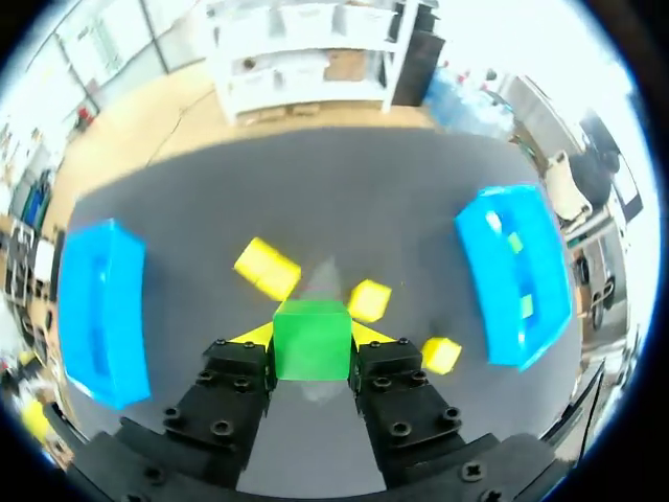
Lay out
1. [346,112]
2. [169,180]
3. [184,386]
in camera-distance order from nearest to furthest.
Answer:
[184,386] → [169,180] → [346,112]

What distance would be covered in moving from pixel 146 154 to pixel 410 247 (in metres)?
1.889

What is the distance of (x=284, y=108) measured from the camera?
4.263 ft

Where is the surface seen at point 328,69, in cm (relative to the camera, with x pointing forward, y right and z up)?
(112.3, 4.5, 115.7)

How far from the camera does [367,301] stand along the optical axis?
0.675ft

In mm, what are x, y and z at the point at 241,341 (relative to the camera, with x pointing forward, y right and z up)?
(85, -35, -42)

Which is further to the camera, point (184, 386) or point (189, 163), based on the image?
point (189, 163)

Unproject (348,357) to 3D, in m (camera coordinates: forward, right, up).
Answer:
(0.086, 0.011, -0.048)

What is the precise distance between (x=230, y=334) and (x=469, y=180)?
41.3 centimetres

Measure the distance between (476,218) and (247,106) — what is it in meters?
1.418

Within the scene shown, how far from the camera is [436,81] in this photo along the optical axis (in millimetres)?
1155

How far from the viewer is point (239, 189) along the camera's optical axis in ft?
0.919

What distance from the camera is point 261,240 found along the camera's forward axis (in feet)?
0.843

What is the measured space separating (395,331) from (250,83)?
1385 millimetres

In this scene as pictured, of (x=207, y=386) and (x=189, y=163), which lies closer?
(x=207, y=386)

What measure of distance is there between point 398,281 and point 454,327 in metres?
0.096

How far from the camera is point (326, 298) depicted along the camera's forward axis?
0.774 ft

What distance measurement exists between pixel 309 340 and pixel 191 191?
29.3 centimetres

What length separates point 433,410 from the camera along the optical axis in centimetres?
4.8

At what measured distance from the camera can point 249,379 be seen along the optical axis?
6.6 cm

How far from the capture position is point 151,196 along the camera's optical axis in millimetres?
279

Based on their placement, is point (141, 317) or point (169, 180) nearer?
point (141, 317)

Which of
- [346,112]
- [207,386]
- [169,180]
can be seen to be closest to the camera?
[207,386]
